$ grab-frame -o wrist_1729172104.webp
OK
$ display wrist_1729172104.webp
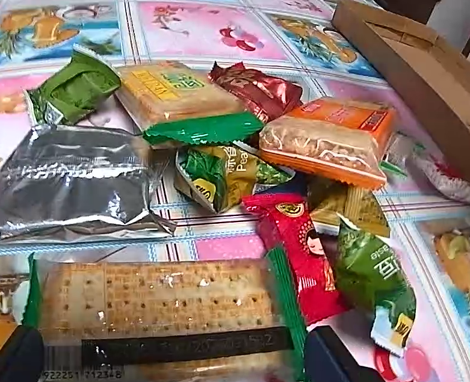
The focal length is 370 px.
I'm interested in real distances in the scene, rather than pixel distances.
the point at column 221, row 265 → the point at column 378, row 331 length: 7.4 cm
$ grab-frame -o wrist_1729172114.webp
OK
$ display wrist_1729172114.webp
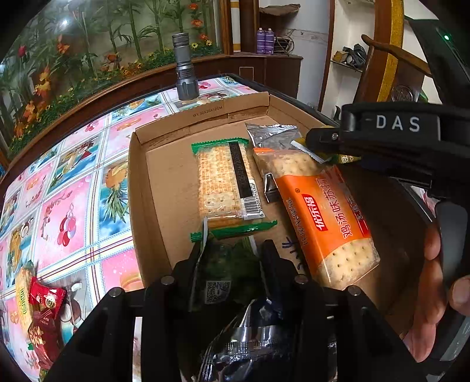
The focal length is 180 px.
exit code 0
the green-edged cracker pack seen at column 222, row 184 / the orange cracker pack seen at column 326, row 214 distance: 8.2 cm
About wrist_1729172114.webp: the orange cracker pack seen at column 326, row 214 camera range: 11.0 cm
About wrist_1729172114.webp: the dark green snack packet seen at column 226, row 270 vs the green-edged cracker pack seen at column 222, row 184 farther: the green-edged cracker pack
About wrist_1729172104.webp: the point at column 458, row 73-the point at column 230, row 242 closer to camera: the point at column 230, row 242
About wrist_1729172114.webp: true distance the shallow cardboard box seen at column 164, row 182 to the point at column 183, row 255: 8.6 cm
